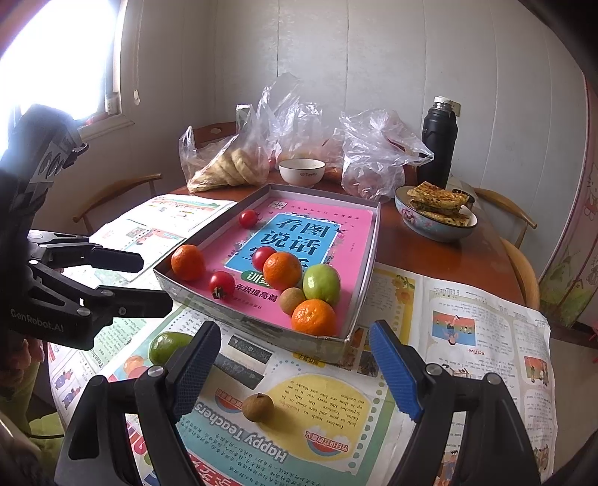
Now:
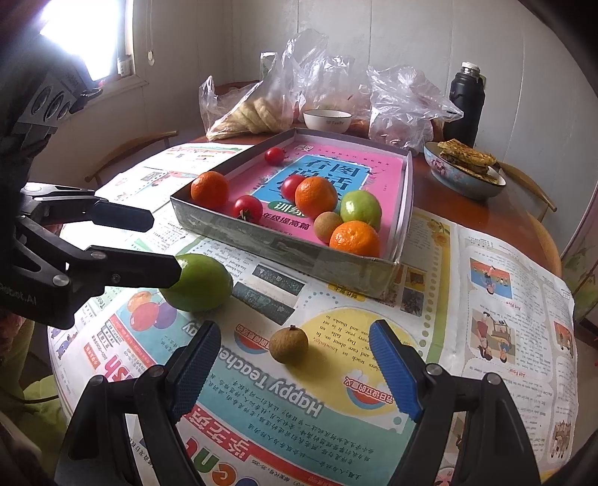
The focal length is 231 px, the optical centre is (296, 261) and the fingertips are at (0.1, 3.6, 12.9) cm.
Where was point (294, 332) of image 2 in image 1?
[261, 399]
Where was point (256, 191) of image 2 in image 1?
[231, 259]
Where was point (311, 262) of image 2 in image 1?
[276, 336]
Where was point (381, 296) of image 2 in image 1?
[338, 362]
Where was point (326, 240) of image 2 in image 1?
[289, 317]
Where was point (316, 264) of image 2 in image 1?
[280, 339]
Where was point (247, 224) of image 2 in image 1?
[219, 305]
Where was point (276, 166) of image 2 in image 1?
[249, 230]
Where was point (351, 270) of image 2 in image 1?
[309, 345]
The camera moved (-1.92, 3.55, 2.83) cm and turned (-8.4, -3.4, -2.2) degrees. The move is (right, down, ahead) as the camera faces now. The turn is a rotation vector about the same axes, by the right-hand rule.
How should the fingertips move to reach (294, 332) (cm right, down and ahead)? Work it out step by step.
In image 1: (261, 399)
Lens distortion: too large to triangulate
Depth ≈ 13.0 cm
Right of the camera ≈ -0.1 cm
Down from the camera ≈ 4.2 cm
From the fingertips = (right, down, depth) - fingertips = (-0.1, 4.2, 13.0) - (0.1, 3.6, 12.9) = (-0.2, 0.6, 0.1) cm
Would closing now pinch that exact spot? yes
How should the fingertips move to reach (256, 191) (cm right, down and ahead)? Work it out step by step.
In image 1: (231, 259)
Lens distortion: too large to triangulate
Depth ≈ 26.7 cm
Right of the camera ≈ -4.8 cm
Down from the camera ≈ -8.5 cm
From the fingertips = (right, down, depth) - fingertips = (-4.8, -8.5, 26.7) - (0.1, 3.6, 12.9) = (-4.9, -12.1, 13.8) cm
Would closing now pinch that exact spot? no
